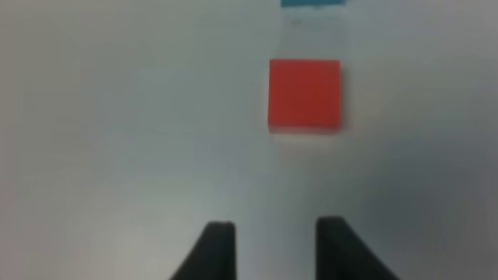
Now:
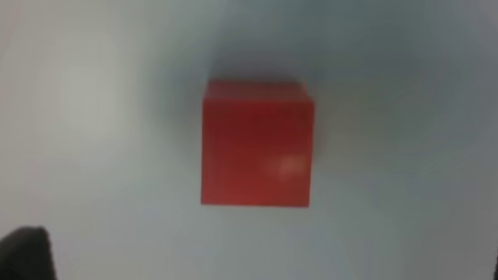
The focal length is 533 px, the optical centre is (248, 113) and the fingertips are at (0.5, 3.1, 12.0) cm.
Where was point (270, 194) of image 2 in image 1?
[312, 116]
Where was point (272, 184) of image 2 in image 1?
[314, 108]
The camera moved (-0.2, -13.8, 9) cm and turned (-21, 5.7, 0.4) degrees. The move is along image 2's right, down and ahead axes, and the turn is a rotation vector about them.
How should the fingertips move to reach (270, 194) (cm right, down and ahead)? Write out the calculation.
Same point in image 1: (312, 116)
Lens distortion: small
Without the rotation = (312, 116) rotated by (21, -5.7, -0.4) degrees = (260, -88)
Parallax in y = -88 - 194 = -282 px
Pixels from centre = -88 - 113 = -201 px
Depth = (focal length × move down - pixels from centre × move ahead) / parallax = (533 × (-13.8) - (-201) × 9) / (-282) = (-7355.4 - (-1809)) / (-282) = -5546.4 / (-282) = 19.7 cm
Right of the camera = (x - centre x) × depth / focal length = (270 - 248) × 19.7 / 533 = 0.8 cm
Down from the camera = (y - centre y) × depth / focal length = (194 - 113) × 19.7 / 533 = 3.0 cm
From the fingertips = (right, down, depth) - fingertips = (0.8, 3.0, 19.7) - (0.5, 3.1, 12.0) = (0.3, -0.1, 7.7) cm
Between the fingers? no
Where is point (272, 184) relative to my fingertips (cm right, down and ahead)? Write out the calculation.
Same point in image 1: (314, 108)
Lens distortion: small
Without the rotation = (314, 108) rotated by (21, -5.7, -0.4) degrees = (262, -97)
Parallax in y = -97 - 184 = -281 px
Pixels from centre = -97 - 113 = -210 px
Depth = (focal length × move down - pixels from centre × move ahead) / parallax = (533 × (-13.8) - (-210) × 9) / (-281) = (-7355.4 - (-1890)) / (-281) = -5465.4 / (-281) = 19.4 cm
Right of the camera = (x - centre x) × depth / focal length = (272 - 248) × 19.4 / 533 = 0.9 cm
Down from the camera = (y - centre y) × depth / focal length = (184 - 113) × 19.4 / 533 = 2.6 cm
From the fingertips = (right, down, depth) - fingertips = (0.9, 2.6, 19.4) - (0.5, 3.1, 12.0) = (0.4, -0.5, 7.4) cm
Between the fingers? no
